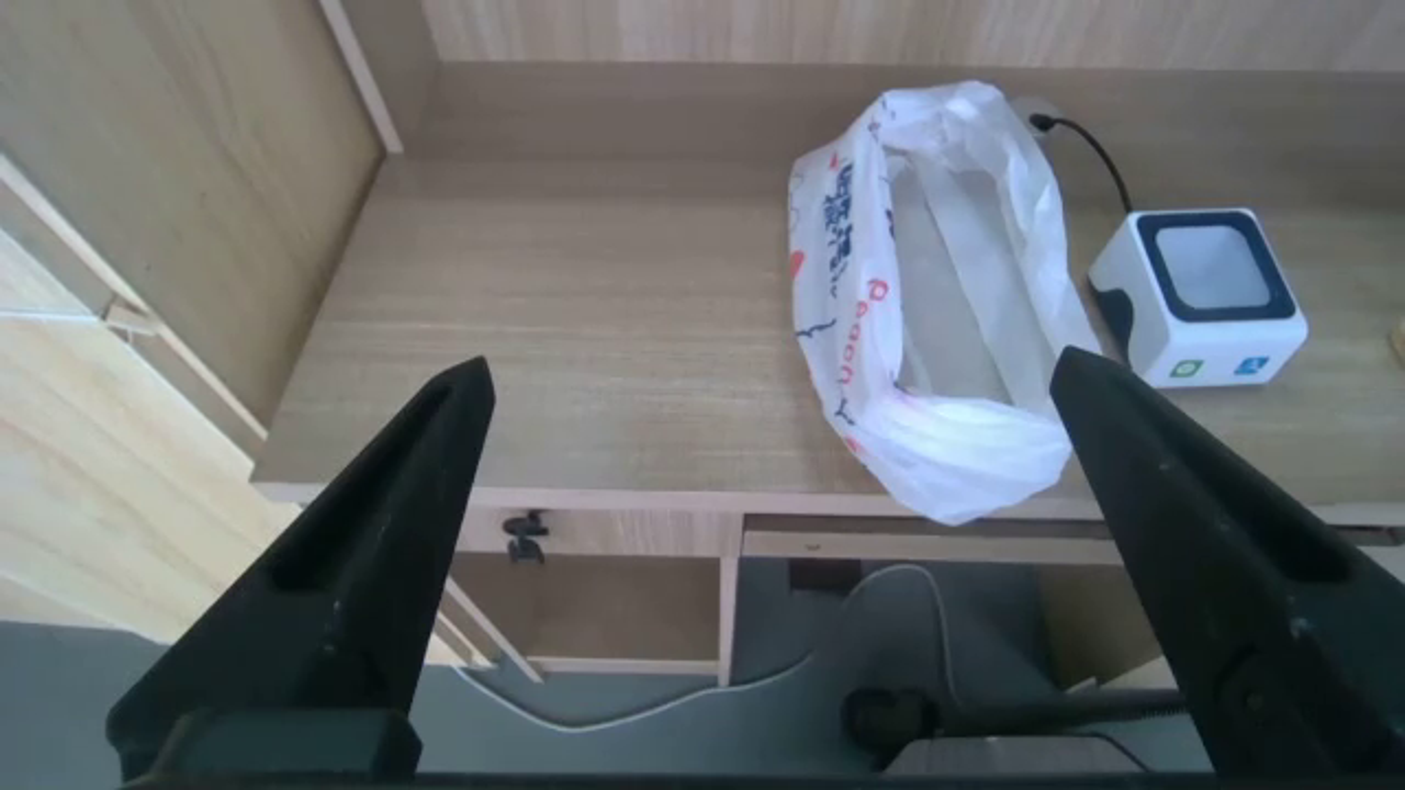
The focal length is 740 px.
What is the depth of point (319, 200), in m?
0.548
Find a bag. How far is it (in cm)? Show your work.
Location: (938, 308)
Edge pixels: (799, 339), (1065, 271)
Size in the image = sqrt((1065 - 799)^2 + (339 - 271)^2) = 275 px
Real size ≈ 18.3 cm
Depth = focal length * real size / size in the image = 740 * 18.3 / 275 = 49.2 cm
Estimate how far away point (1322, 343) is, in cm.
50.9
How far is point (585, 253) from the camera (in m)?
0.556
